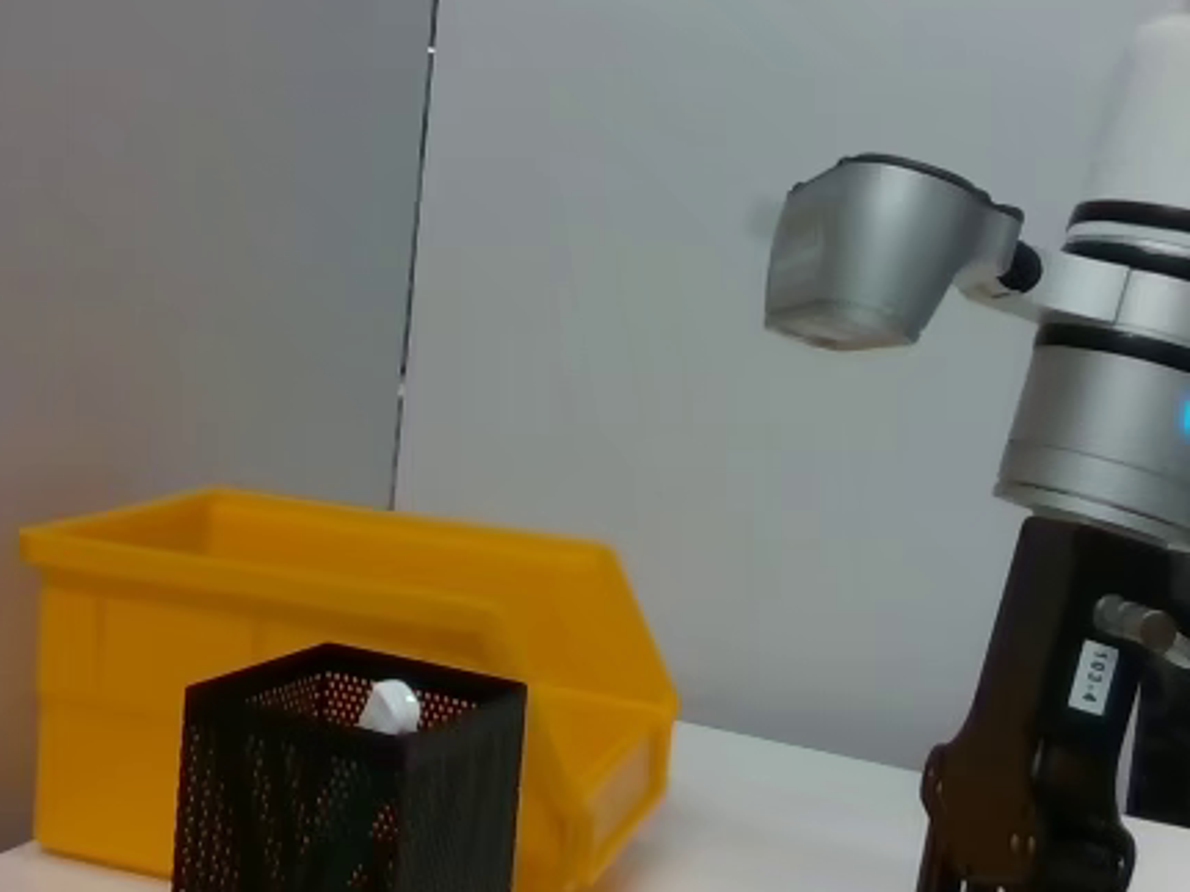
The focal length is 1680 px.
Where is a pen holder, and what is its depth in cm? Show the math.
Position in the image: (343, 849)
Edges: (178, 837), (511, 862)
Size in pixels = √((511 − 178)² + (862 − 837)²) = 334 px
Real size ≈ 9.5 cm
Distance from the camera = focal length × real size / size in pixels = 1680 × 9.5 / 334 = 47.8 cm
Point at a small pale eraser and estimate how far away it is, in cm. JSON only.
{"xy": [393, 708], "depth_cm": 42.8}
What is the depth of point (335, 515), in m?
0.699
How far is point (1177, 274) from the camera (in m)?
0.446
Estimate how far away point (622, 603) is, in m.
0.667
